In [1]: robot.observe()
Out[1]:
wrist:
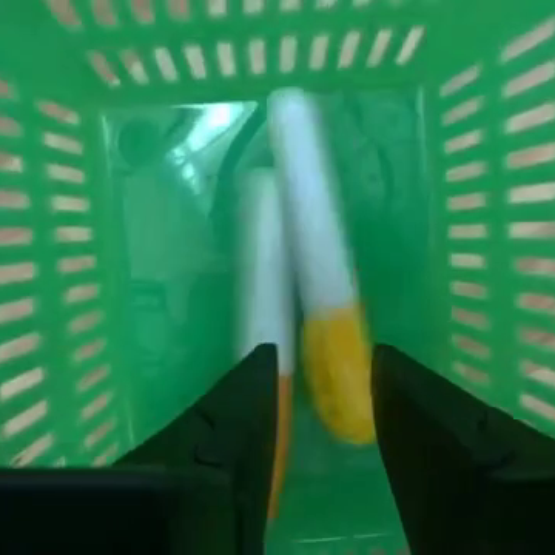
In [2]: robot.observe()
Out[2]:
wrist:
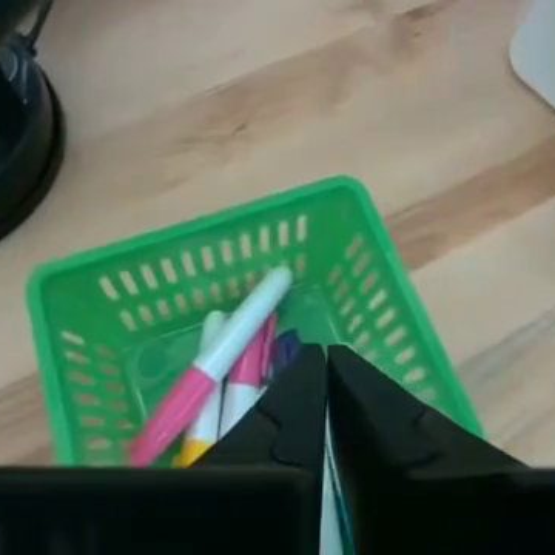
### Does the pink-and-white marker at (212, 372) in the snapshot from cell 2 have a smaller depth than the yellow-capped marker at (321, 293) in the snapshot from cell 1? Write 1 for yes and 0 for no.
0

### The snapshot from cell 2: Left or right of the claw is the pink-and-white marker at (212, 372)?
left

